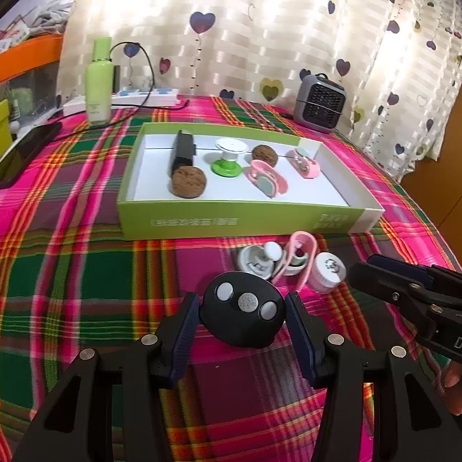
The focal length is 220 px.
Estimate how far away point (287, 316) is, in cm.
10.8
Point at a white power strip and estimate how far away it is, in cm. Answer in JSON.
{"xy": [161, 97], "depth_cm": 34.1}
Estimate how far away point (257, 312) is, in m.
0.107
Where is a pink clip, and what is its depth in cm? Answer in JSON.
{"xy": [260, 172], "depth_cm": 21.1}
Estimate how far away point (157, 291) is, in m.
0.126
